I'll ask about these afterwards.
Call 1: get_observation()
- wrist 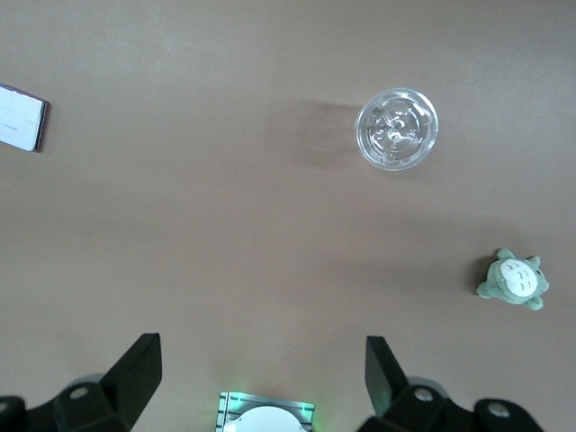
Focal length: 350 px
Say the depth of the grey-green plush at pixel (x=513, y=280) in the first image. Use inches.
21.8

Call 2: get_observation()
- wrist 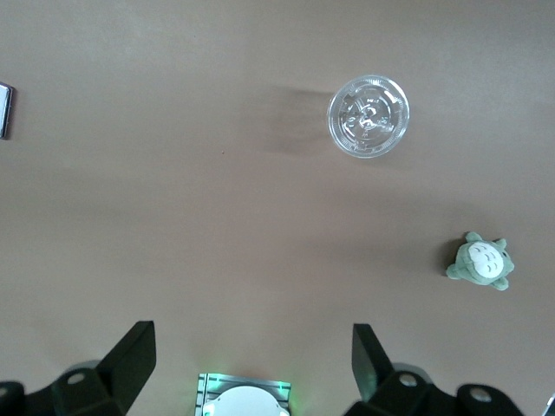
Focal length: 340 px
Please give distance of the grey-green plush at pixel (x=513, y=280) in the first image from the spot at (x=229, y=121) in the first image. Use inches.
20.5

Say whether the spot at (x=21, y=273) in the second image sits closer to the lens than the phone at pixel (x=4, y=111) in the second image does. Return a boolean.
False

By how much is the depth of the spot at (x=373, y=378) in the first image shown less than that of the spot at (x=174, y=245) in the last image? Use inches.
18.5

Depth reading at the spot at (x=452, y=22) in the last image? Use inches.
19.7

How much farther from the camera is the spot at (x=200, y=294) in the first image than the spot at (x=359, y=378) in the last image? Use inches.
20.1

